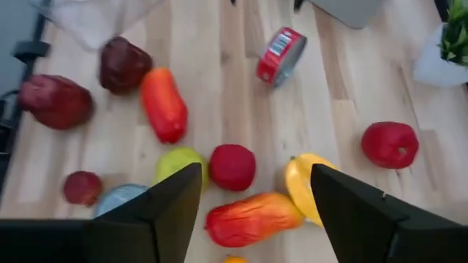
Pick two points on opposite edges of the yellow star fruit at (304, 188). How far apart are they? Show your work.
Real span ≈ 7.3 cm
Opposite edges: (299, 211), (314, 154)
Span in the image = sqrt((314 - 299)^2 + (211 - 154)^2) = 59 px
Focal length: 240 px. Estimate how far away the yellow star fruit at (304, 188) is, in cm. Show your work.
Distance from the camera = focal length * real span / span in the image = 240 * 7.3 / 59 = 29.7 cm
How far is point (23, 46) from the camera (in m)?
0.412
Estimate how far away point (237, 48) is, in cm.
41.5
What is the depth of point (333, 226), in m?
0.087
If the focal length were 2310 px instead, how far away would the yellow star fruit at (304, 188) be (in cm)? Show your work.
Distance from the camera = focal length * real span / span in the image = 2310 * 7.3 / 59 = 285.8 cm
